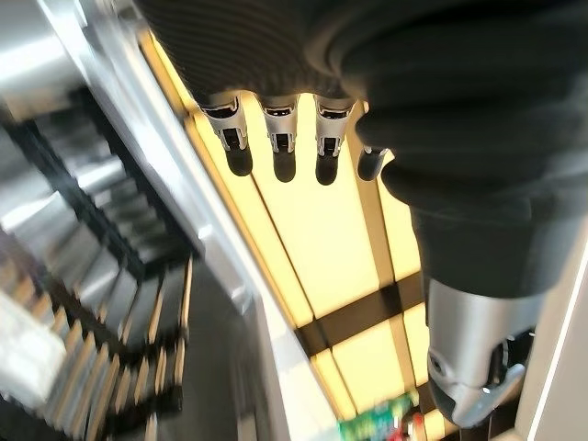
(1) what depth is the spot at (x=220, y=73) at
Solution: 7.8 centimetres
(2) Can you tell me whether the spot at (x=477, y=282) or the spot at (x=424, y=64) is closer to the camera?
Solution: the spot at (x=424, y=64)
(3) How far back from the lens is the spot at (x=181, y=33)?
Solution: 6.7 centimetres
